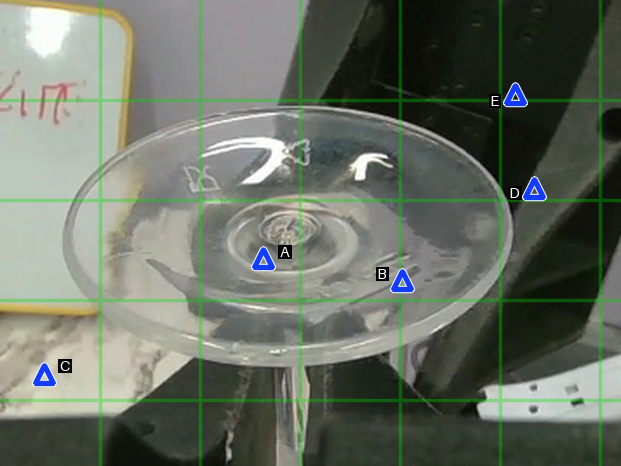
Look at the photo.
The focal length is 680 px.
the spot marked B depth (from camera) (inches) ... 4.1
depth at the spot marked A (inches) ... 4.4
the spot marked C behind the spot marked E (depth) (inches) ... 16.8
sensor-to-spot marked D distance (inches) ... 6.1
